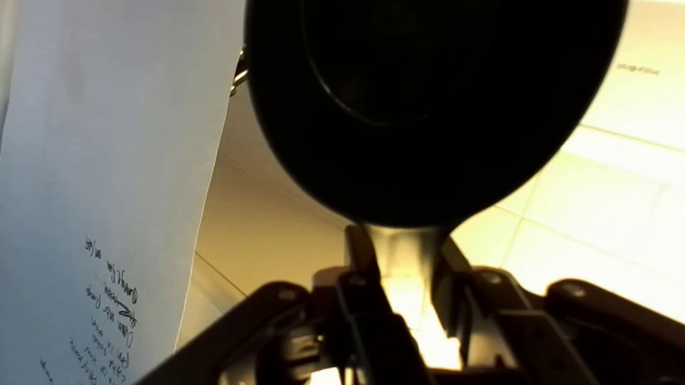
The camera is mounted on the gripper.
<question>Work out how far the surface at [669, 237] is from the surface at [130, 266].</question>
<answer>58.2 centimeters</answer>
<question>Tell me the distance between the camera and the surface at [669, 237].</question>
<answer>55.4 centimeters</answer>
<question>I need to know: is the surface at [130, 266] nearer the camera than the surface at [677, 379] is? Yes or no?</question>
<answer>no</answer>
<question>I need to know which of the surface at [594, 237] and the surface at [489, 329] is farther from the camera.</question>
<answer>the surface at [594, 237]</answer>
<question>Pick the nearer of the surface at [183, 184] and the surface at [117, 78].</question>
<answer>the surface at [183, 184]</answer>
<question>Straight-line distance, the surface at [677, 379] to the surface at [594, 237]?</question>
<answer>55.7 centimeters</answer>
